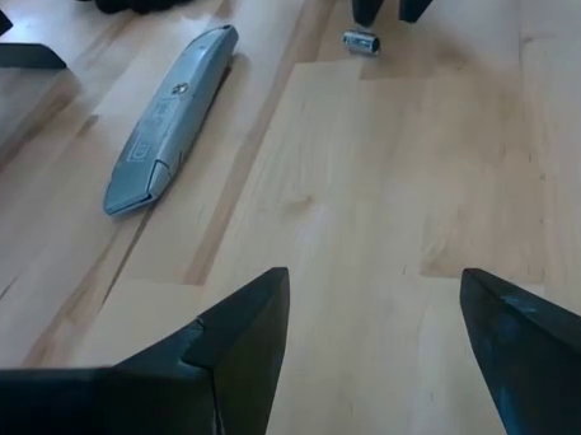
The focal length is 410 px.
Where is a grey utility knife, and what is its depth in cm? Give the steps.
Position in the image: (167, 127)
Endpoints: (146, 107), (196, 134)
Size in the image = √((196 - 146)² + (134 - 107)²) = 57 px
Physical size ≈ 3.1 cm
Distance from the camera = focal length × physical size / size in the image = 410 × 3.1 / 57 = 22.3 cm
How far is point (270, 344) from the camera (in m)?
0.086
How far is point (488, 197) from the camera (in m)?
0.171
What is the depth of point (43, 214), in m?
0.216
